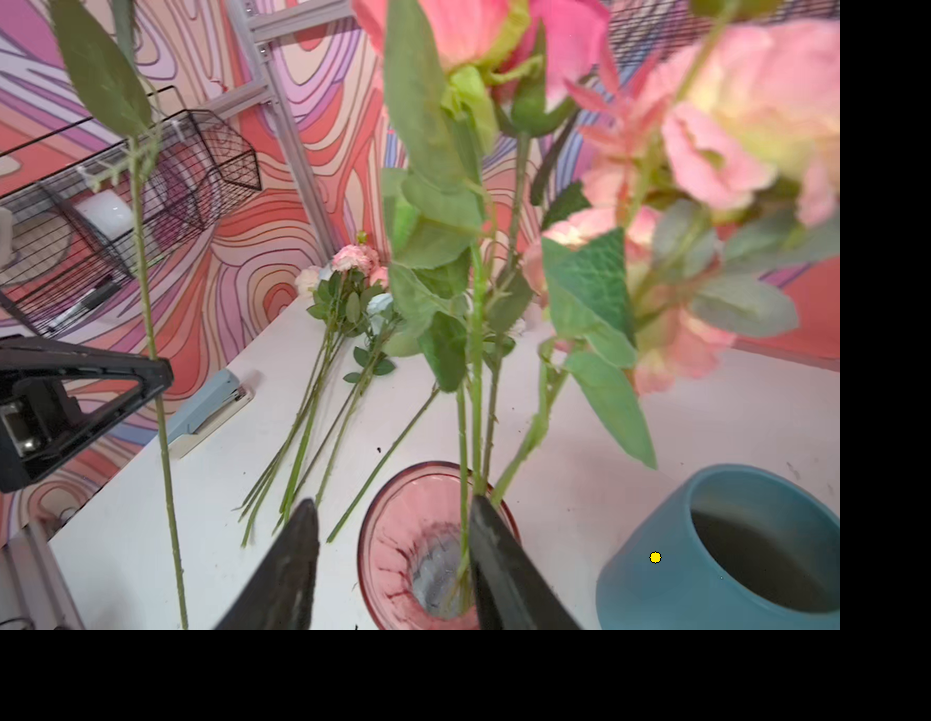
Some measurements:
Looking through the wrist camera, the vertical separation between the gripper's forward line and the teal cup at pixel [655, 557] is 13.7 cm down.
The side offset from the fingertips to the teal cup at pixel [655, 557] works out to 16.5 cm to the right.
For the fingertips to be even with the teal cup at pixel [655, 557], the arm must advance 7.2 cm.
